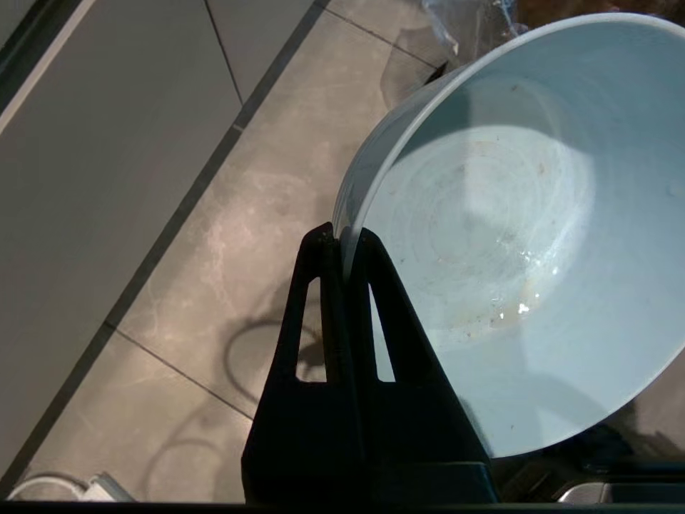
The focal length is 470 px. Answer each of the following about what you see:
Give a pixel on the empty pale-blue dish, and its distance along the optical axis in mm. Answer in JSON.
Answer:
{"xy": [546, 221], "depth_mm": 188}

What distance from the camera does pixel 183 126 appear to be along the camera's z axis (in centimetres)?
48.3

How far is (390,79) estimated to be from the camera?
2.415ft

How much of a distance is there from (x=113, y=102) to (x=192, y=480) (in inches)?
20.12

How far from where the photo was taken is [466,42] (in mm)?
510

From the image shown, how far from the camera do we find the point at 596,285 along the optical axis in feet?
0.62

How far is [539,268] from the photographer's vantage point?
0.641 feet

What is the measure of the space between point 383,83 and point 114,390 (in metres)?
0.61

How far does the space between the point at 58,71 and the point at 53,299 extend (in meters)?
0.23

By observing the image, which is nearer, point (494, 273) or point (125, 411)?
point (494, 273)

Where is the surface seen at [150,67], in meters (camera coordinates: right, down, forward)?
(-0.162, -0.159, 0.379)

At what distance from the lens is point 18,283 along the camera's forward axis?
1.191ft

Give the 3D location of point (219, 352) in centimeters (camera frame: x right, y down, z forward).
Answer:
(-17.9, 13.8, 65.7)

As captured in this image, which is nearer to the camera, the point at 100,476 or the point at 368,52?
the point at 100,476

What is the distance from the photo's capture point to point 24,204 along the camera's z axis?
0.32m

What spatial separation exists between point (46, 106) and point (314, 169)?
43.9 cm

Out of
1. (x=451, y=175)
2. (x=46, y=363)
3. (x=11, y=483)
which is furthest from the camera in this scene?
(x=11, y=483)

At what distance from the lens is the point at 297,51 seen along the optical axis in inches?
28.75
